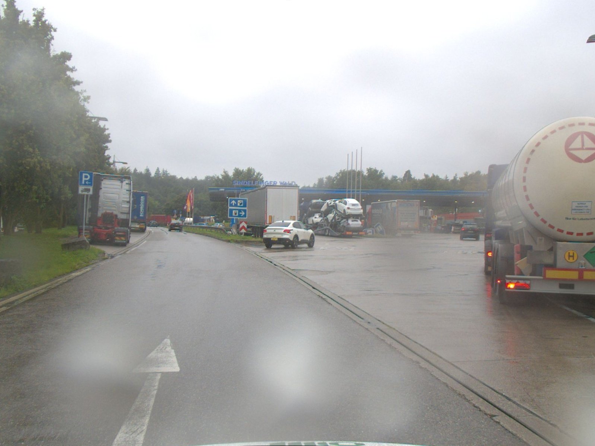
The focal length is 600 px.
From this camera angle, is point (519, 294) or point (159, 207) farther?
point (159, 207)

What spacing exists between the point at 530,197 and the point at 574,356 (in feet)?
12.8

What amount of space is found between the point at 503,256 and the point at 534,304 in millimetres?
952

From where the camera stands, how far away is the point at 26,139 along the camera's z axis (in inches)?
720

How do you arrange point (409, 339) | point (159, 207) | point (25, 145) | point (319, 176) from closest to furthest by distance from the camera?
1. point (409, 339)
2. point (25, 145)
3. point (319, 176)
4. point (159, 207)

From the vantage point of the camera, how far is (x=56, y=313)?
31.8 feet

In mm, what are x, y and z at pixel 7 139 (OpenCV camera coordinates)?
(-9075, -2475, 18581)

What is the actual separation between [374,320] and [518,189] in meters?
3.22

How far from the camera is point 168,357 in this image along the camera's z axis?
22.2ft

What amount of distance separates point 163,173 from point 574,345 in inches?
2252

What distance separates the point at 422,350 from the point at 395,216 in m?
60.7

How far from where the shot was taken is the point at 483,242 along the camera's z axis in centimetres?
1043

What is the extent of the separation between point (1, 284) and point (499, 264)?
31.3 ft

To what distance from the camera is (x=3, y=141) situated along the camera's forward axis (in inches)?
722

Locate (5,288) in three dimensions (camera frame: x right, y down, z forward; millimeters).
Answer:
(-5924, 1272, 12068)

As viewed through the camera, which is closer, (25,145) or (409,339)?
(409,339)

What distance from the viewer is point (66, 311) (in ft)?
33.1

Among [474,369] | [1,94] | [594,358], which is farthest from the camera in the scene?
[1,94]

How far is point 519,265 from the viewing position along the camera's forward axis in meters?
9.88

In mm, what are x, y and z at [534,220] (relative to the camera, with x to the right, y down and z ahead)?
(4103, -35, 10497)

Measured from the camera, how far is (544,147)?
1032cm

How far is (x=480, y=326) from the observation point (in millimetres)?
9048

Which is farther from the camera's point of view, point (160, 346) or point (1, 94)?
point (1, 94)
